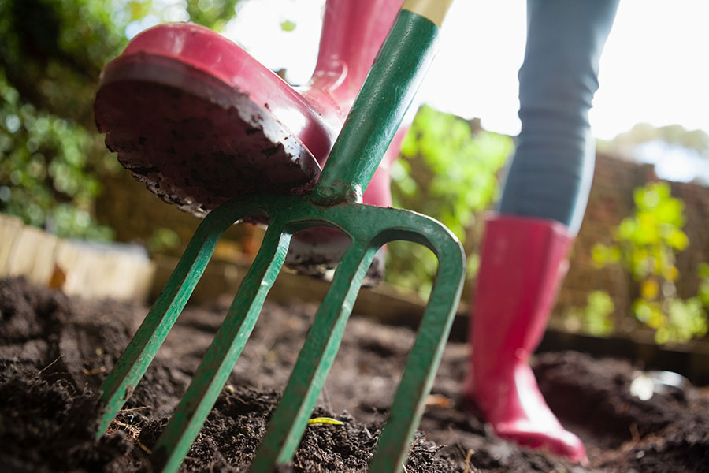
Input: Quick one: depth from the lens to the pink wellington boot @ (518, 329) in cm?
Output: 80.9 centimetres.
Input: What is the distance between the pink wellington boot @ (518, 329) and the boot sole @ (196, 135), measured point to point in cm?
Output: 53.7 centimetres.
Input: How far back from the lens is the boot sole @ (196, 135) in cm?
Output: 44.8 centimetres.
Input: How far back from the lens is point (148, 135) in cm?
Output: 45.8 centimetres.
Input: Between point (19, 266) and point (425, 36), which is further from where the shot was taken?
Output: Point (19, 266).
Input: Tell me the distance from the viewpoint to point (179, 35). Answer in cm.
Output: 43.7 centimetres.
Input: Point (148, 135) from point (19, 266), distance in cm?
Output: 57.6 centimetres.
